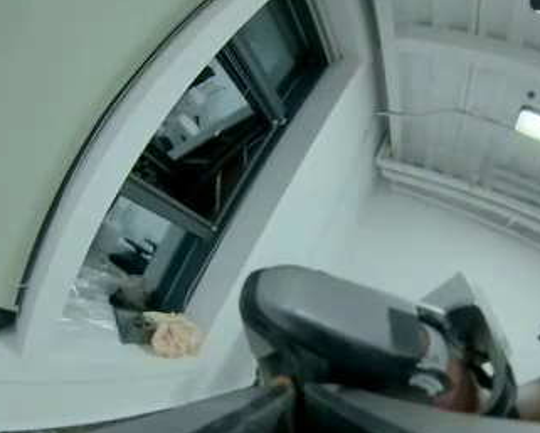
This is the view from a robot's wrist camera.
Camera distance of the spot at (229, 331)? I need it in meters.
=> 1.299 m
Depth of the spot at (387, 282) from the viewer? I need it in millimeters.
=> 2180 mm
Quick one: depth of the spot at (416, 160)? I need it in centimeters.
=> 243.9 cm
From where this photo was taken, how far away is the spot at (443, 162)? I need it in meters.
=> 2.209 m
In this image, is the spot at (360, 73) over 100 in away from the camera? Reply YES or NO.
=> NO
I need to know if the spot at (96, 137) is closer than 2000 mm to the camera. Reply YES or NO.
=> YES
